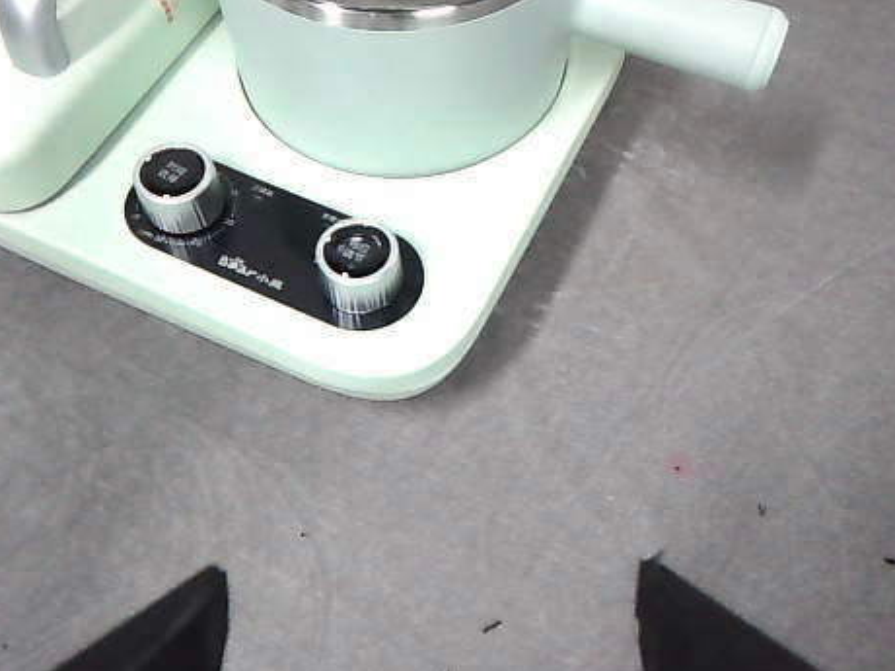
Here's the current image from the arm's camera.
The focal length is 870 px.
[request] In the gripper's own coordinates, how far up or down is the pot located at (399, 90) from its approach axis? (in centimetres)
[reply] It's 5.5 centimetres up.
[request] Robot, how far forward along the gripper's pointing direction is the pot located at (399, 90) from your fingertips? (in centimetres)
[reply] About 25.1 centimetres along the axis.
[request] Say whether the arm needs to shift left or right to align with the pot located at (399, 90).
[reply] Left, no doubt.
